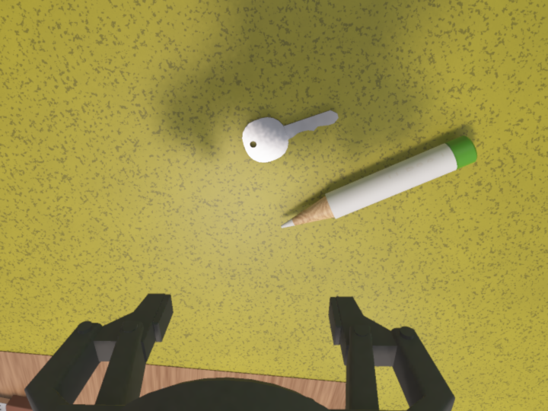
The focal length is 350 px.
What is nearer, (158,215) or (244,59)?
(244,59)

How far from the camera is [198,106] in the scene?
0.605 feet

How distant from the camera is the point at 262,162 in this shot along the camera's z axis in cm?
19.8

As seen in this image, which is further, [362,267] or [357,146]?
[362,267]

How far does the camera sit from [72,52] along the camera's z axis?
0.567 ft

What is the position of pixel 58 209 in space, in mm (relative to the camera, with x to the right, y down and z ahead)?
(-131, 3, 212)

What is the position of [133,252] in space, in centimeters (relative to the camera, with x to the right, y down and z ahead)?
(-9.1, 3.0, 22.6)

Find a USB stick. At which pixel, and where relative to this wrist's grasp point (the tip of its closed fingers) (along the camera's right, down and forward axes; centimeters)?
(15, 403), offset (-19.9, 12.1, 14.4)

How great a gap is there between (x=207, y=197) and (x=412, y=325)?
17.4cm

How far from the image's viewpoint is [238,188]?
0.674ft

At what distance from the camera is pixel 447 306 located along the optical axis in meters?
0.245

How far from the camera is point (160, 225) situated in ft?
0.711

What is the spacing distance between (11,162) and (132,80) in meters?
0.088

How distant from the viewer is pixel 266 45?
0.562 feet

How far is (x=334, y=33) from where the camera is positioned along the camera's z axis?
0.554ft

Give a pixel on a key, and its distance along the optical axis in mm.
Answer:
(279, 134), 188 mm

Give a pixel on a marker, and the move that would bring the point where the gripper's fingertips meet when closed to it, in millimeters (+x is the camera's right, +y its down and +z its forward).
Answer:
[390, 181], offset (72, -52, 50)

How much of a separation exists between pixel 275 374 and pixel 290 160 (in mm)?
179

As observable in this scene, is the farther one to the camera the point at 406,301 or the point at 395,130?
the point at 406,301

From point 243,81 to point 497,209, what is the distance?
0.168m
